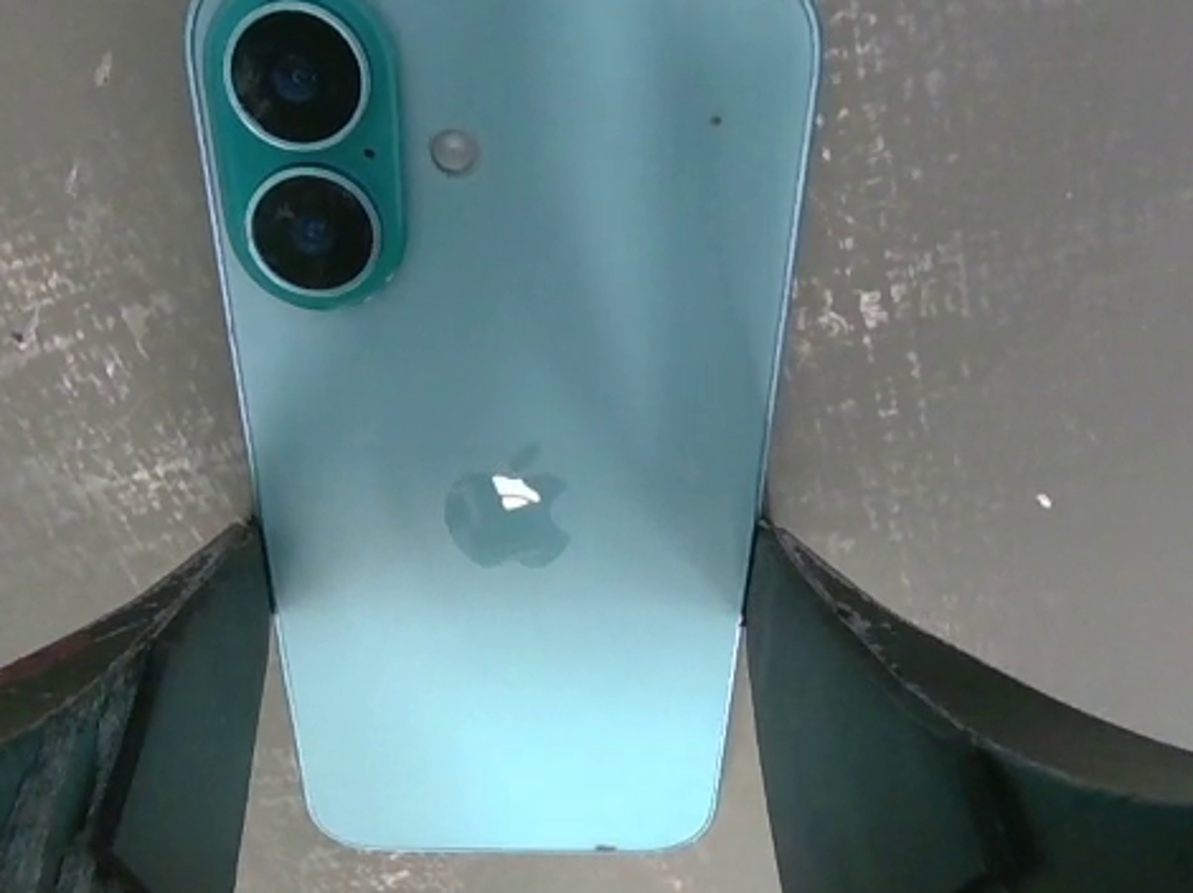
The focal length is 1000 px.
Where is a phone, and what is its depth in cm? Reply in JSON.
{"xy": [506, 168], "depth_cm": 11.8}
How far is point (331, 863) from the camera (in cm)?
18.9
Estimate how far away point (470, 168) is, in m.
0.117
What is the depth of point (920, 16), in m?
0.113
